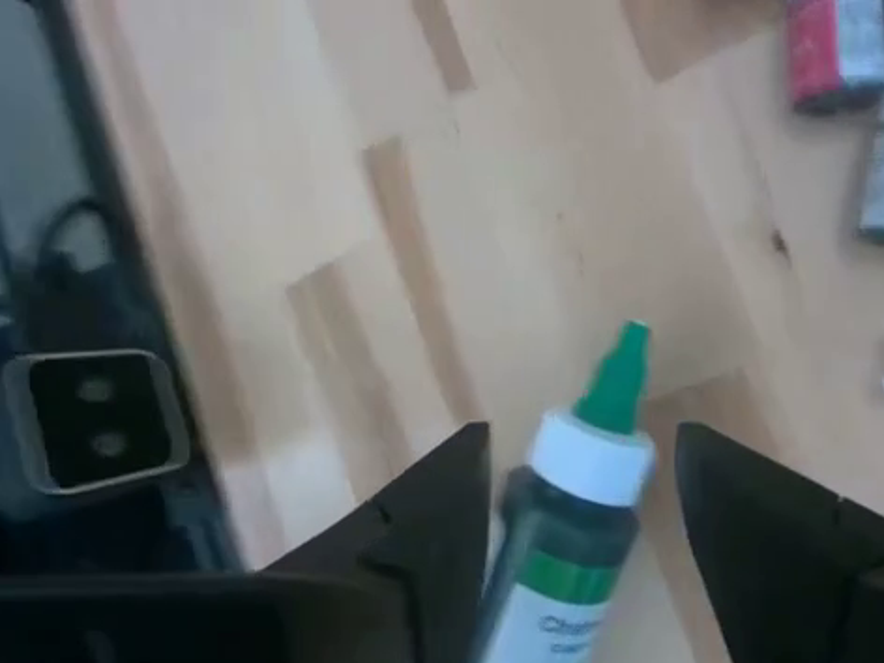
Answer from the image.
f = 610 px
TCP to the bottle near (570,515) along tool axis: 0.6 in
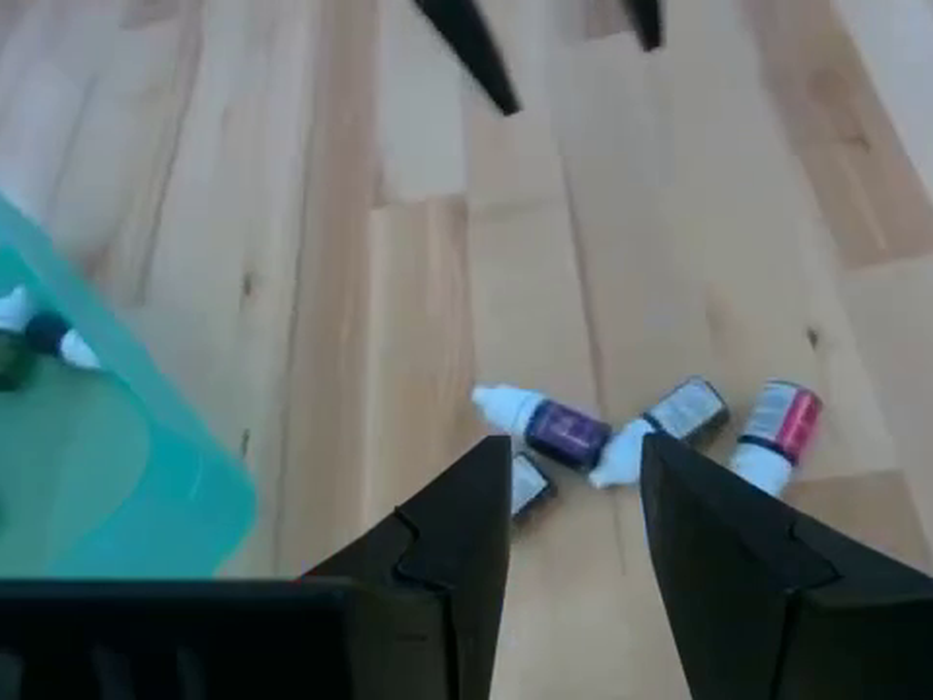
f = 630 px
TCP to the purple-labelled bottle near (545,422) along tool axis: 3.5 in
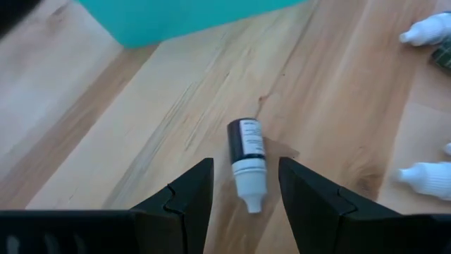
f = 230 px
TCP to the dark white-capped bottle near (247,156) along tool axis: 0.3 in
